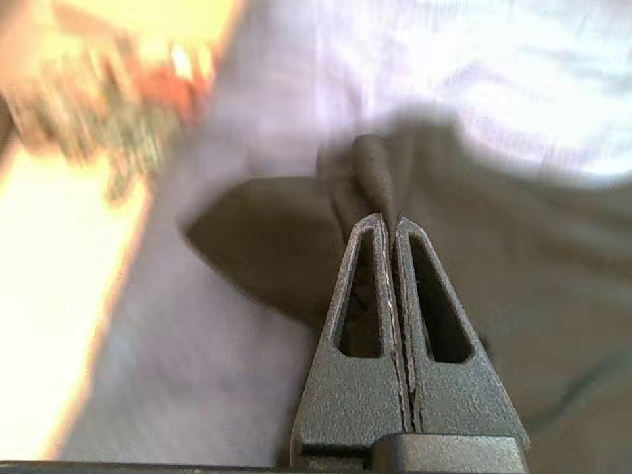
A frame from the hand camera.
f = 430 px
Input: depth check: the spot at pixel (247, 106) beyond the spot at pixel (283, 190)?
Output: Yes
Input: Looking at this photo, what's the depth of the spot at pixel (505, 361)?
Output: 0.22 metres
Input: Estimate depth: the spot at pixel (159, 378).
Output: 0.20 metres
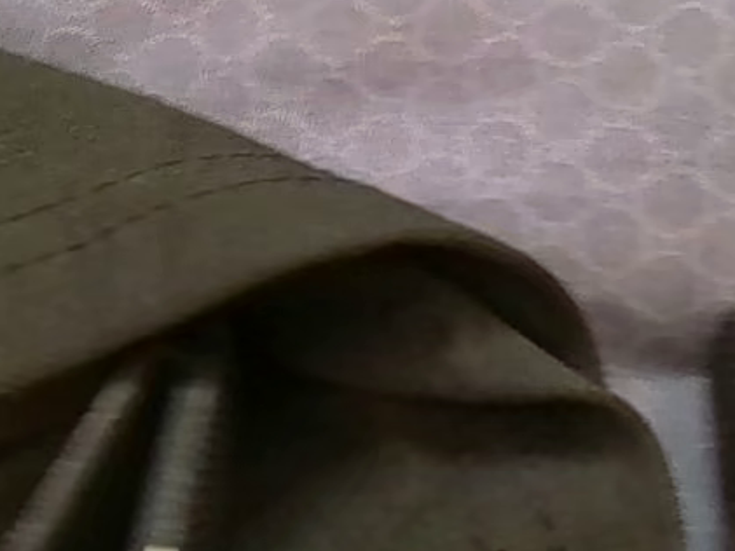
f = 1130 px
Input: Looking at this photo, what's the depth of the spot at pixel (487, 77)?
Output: 0.13 metres
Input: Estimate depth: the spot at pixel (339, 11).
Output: 0.13 metres
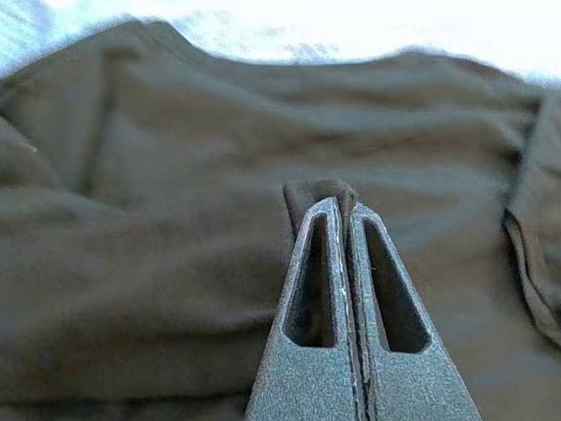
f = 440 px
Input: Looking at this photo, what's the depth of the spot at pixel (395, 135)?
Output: 0.26 metres
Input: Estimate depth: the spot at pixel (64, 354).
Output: 0.19 metres
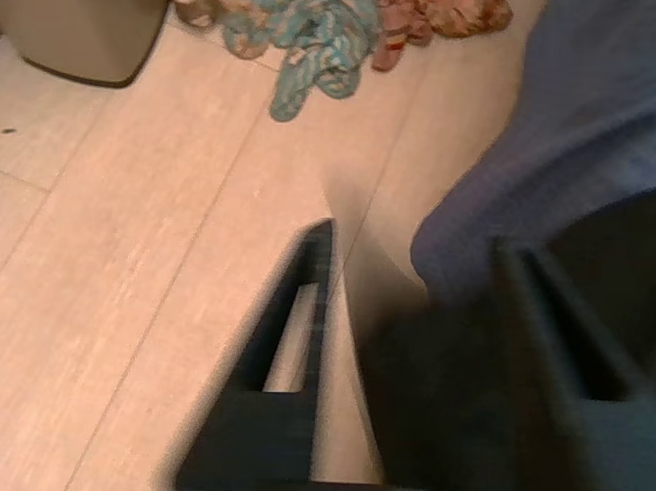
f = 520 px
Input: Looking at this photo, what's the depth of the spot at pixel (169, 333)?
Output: 0.69 metres
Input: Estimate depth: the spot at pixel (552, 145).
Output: 0.25 metres
